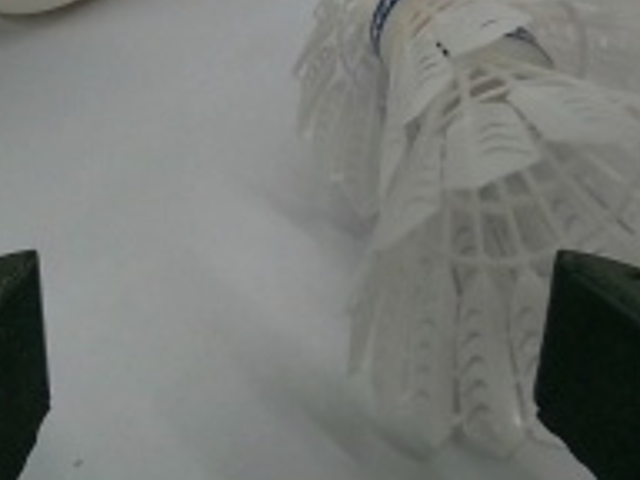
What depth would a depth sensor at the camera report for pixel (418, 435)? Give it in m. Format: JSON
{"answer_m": 0.126}
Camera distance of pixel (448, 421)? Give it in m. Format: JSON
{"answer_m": 0.127}
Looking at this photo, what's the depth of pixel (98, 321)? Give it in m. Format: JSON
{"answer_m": 0.146}
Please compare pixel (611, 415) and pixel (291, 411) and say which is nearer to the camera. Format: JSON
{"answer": "pixel (611, 415)"}
